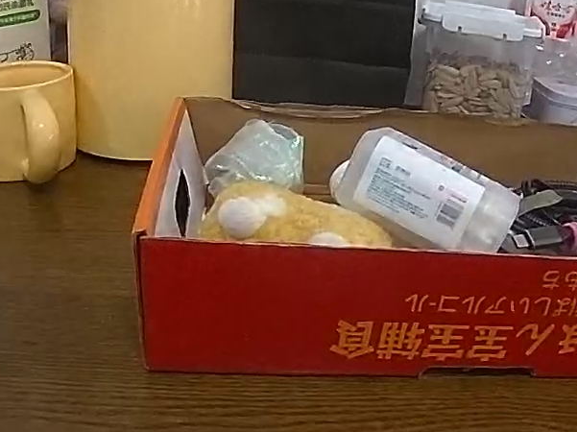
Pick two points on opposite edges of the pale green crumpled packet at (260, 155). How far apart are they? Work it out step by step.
Real size ≈ 6.0 cm
Edge pixels: (209, 157), (302, 154)
Size in pixels = √((302 − 209)² + (157 − 154)²) = 93 px
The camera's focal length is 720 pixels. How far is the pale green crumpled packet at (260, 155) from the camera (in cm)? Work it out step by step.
Distance from the camera = focal length × real size ÷ size in pixels = 720 × 6.0 ÷ 93 = 46.5 cm
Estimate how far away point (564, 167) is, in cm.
51.5
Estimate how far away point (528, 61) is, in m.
0.624
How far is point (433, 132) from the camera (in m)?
0.503
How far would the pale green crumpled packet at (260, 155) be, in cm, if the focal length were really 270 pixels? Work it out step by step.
Distance from the camera = focal length × real size ÷ size in pixels = 270 × 6.0 ÷ 93 = 17.4 cm
